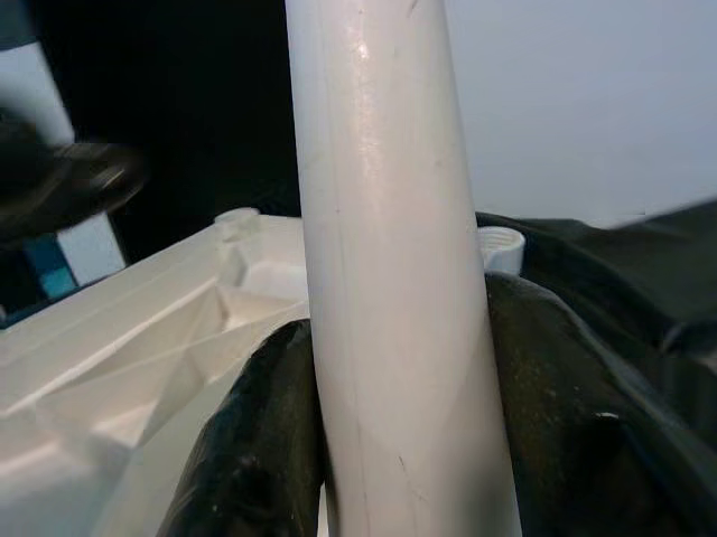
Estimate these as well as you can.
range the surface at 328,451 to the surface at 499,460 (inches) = 1
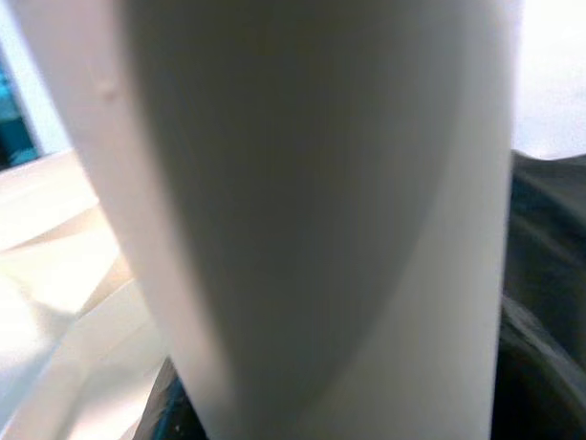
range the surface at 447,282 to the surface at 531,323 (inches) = 1
